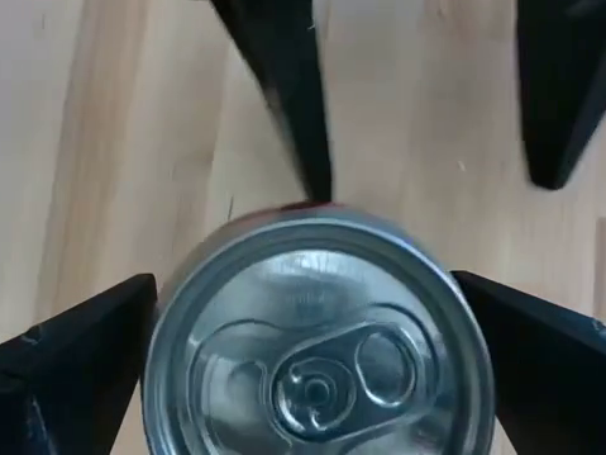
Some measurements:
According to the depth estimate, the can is 0.09 meters from the camera.
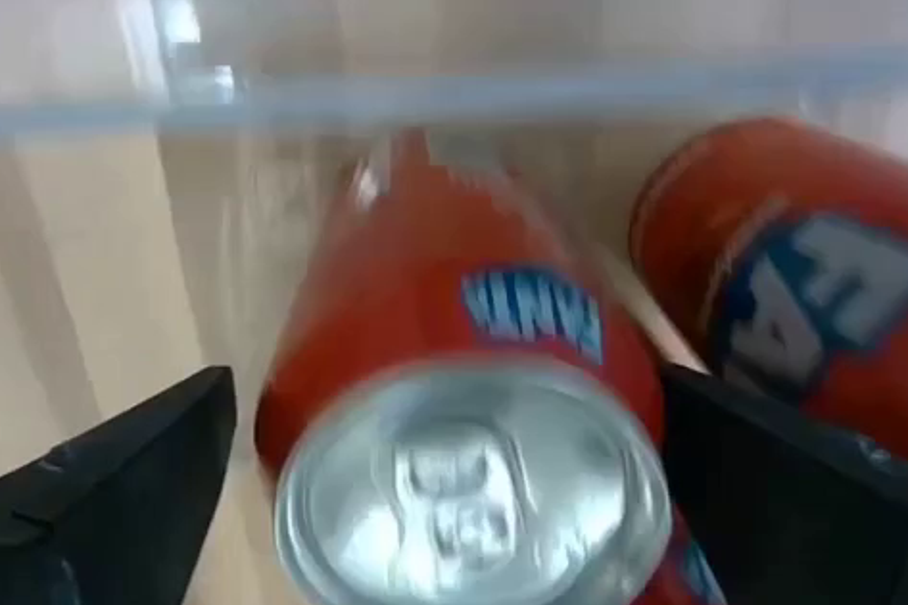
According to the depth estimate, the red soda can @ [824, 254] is 0.12 meters from the camera.
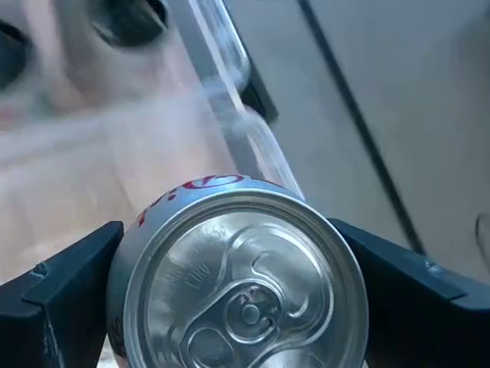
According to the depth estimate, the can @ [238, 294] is 0.08 meters from the camera.
